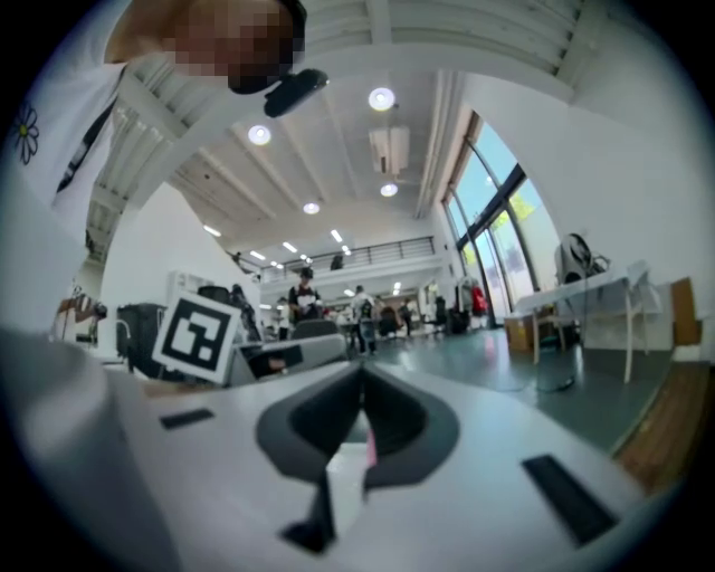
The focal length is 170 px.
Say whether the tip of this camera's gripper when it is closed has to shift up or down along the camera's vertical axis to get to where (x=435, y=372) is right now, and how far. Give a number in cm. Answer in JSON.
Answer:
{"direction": "down", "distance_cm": 113.4}

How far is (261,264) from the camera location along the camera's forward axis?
7.653 m

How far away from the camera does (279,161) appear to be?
15.858ft

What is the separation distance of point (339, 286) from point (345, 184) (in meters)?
4.357

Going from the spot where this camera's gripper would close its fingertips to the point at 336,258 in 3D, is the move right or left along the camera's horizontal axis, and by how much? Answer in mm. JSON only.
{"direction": "left", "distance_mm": 1124}

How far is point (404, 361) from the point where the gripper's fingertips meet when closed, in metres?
3.052

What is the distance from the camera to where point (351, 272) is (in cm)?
647.4

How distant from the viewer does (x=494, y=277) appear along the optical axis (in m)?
3.434

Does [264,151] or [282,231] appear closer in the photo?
[264,151]

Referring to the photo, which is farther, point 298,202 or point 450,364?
point 298,202

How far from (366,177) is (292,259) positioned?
5012 mm

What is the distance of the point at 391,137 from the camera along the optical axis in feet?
12.316

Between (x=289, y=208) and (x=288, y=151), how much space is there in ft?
9.813

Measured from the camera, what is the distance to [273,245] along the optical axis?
23.320 ft

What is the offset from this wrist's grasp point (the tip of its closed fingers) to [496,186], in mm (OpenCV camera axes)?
(2716, -1982, 2508)

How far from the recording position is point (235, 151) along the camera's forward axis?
3.855m

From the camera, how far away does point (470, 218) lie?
4.067m

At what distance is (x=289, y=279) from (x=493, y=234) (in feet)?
23.901

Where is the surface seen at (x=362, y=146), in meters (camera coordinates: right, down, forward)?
(-0.026, -4.379, 4.648)

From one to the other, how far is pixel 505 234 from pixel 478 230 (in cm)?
94.4

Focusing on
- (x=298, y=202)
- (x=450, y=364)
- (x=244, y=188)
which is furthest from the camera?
(x=298, y=202)

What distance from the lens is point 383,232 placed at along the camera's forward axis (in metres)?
6.736

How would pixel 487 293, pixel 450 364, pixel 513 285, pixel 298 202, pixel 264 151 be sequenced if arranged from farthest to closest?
pixel 298 202, pixel 264 151, pixel 487 293, pixel 513 285, pixel 450 364

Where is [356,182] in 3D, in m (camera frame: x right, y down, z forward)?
(-0.254, -3.938, 6.184)

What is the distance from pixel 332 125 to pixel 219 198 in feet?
17.401

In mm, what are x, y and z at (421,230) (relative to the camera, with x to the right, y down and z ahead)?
(2418, -2075, 6603)

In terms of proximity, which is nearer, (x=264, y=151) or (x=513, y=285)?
(x=513, y=285)
